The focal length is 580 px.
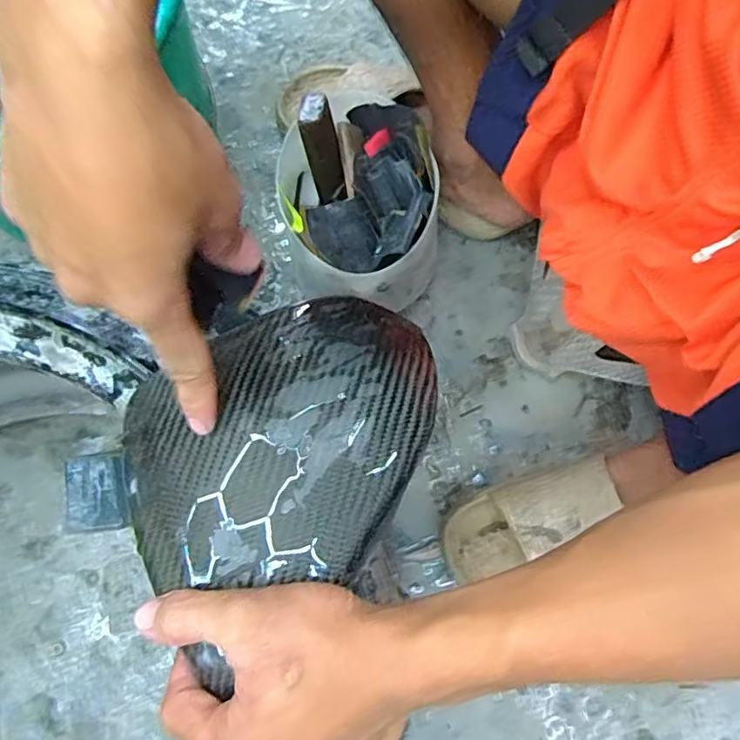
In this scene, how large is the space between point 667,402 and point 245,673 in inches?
14.50

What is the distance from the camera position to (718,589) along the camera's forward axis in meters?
0.207

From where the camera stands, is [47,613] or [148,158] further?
[47,613]

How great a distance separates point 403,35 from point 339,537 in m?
0.385

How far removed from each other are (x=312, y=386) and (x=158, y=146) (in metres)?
0.154

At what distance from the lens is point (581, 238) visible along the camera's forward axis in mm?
432

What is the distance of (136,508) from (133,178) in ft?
0.591

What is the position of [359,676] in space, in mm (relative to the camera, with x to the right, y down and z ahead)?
(-5, 131, 250)

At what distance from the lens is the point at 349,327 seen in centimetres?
34.5

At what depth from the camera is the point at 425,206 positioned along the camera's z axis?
493 millimetres

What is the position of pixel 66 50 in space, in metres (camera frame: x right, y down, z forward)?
(-0.093, -0.098, 0.179)

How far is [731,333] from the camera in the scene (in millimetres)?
338

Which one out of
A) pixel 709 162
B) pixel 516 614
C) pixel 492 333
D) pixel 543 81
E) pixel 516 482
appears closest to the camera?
pixel 516 614

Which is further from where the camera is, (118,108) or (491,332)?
(491,332)

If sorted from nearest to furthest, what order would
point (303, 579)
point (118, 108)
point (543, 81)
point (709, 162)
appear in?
1. point (118, 108)
2. point (303, 579)
3. point (709, 162)
4. point (543, 81)

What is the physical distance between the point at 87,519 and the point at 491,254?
1.578 ft

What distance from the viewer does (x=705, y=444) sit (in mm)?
362

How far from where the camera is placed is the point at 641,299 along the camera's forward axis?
40.0 centimetres

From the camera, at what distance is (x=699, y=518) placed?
22.2 cm

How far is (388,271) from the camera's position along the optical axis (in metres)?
0.472

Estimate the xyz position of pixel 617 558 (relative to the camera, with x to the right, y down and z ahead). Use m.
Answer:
(0.098, 0.074, 0.231)

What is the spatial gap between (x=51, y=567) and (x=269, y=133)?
500mm

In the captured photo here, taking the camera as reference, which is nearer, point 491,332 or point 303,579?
point 303,579
